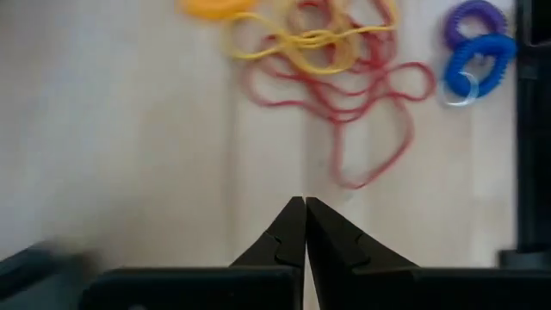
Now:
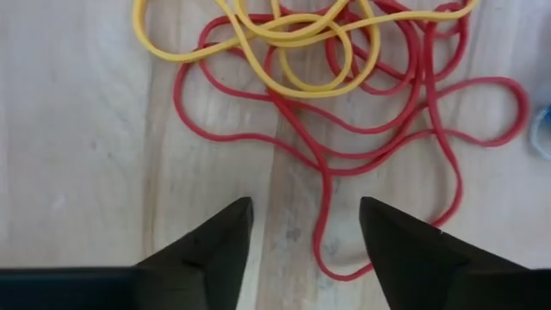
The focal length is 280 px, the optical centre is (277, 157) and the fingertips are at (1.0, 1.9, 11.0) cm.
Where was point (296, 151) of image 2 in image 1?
[316, 110]
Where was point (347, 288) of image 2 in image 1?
[360, 194]
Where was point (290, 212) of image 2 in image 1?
[319, 149]
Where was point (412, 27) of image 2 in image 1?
[368, 36]
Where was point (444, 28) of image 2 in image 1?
[384, 37]
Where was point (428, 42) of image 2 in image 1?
[376, 44]
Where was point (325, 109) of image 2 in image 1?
[330, 83]
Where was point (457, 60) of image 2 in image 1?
[393, 54]
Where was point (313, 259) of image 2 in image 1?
[337, 179]
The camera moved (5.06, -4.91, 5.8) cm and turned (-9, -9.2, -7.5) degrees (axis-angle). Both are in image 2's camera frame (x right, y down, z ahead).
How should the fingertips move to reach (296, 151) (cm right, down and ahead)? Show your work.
Same point in image 1: (316, 110)
Lens distortion: small
Corrected for the turn = (316, 110) rotated by (9, 9.2, 7.5) degrees = (375, 70)
Parallax in y = 70 - 151 = -81 px
Pixels from centre = 70 - 157 = -87 px
Depth = (focal length * move down - pixels from centre * move ahead) / parallax = (280 * (-4.91) - (-87) * 5.8) / (-81) = (-1374.8 - (-504.6)) / (-81) = -870.2 / (-81) = 10.7 cm
Right of the camera = (x - centre x) * depth / focal length = (296 - 277) * 10.7 / 280 = 0.7 cm
Down from the camera = (y - centre y) * depth / focal length = (151 - 157) * 10.7 / 280 = -0.2 cm
Offset = (right, down, depth) - fingertips = (0.7, -0.2, 10.7) - (1.0, 1.9, 11.0) = (-0.3, -2.1, -0.3) cm
Between the fingers? no
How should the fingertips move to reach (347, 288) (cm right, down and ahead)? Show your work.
Same point in image 1: (360, 194)
Lens distortion: small
Corrected for the turn = (360, 194) rotated by (9, 9.2, 7.5) degrees = (407, 165)
Parallax in y = 165 - 288 = -123 px
Pixels from centre = 165 - 157 = 8 px
Depth = (focal length * move down - pixels from centre * move ahead) / parallax = (280 * (-4.91) - 8 * 5.8) / (-123) = (-1374.8 - 46.4) / (-123) = -1421.2 / (-123) = 11.6 cm
Right of the camera = (x - centre x) * depth / focal length = (347 - 277) * 11.6 / 280 = 2.9 cm
Down from the camera = (y - centre y) * depth / focal length = (288 - 157) * 11.6 / 280 = 5.4 cm
Offset = (right, down, depth) - fingertips = (2.9, 5.4, 11.6) - (1.0, 1.9, 11.0) = (1.9, 3.5, 0.6) cm
Between the fingers? no
